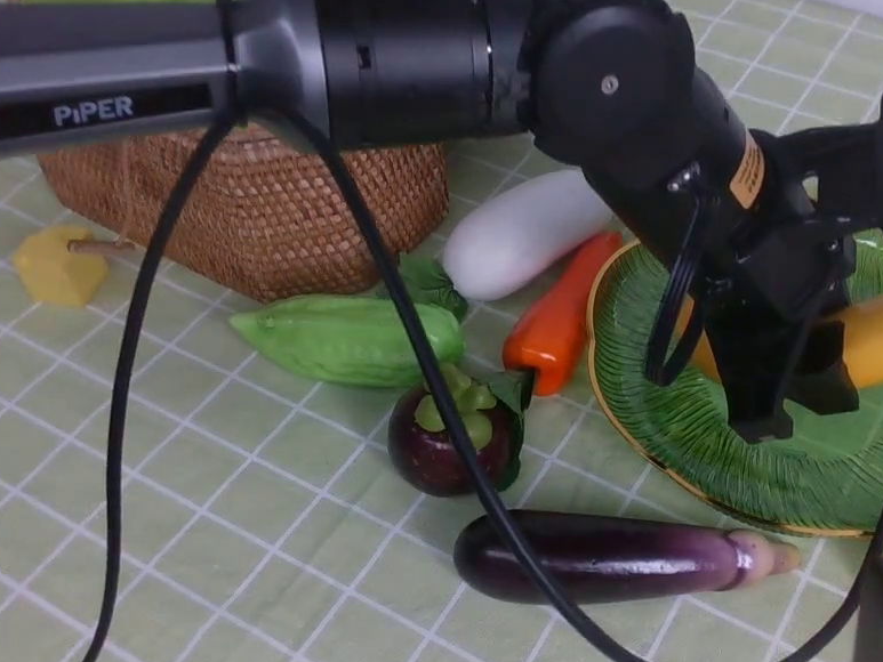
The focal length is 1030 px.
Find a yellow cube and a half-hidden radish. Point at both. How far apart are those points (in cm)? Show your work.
Yellow cube: pixel (55, 267), depth ≈ 61.9 cm
Half-hidden radish: pixel (519, 233), depth ≈ 60.8 cm
Difference across the image ≈ 27.6 cm
Depth difference = 61.9 - 60.8 = 1.1 cm
Total distance = √(difference across the image² + depth difference²) = √(27.6² + 1.1²) = 27.6 cm
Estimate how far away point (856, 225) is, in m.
0.417
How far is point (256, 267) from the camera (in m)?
0.604
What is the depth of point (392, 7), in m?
0.310
